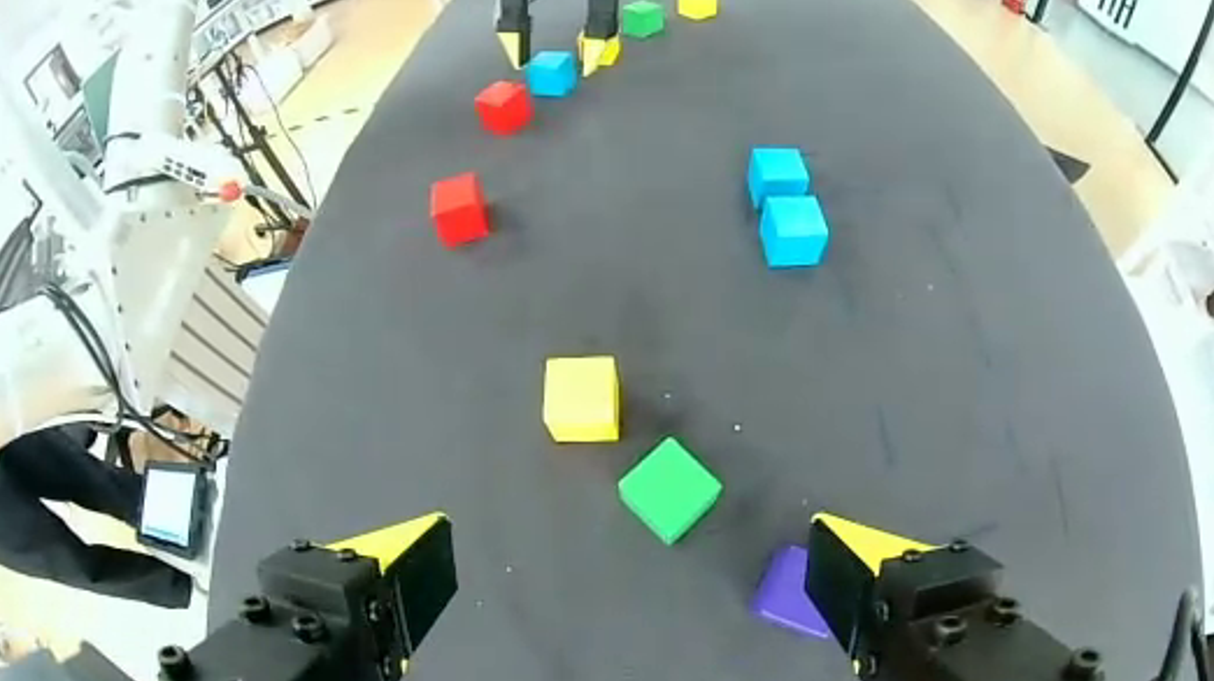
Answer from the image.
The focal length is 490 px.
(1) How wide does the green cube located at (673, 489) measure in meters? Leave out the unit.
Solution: 0.033
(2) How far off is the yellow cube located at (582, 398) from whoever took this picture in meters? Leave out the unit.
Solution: 0.207
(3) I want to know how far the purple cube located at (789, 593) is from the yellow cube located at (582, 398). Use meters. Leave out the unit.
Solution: 0.116
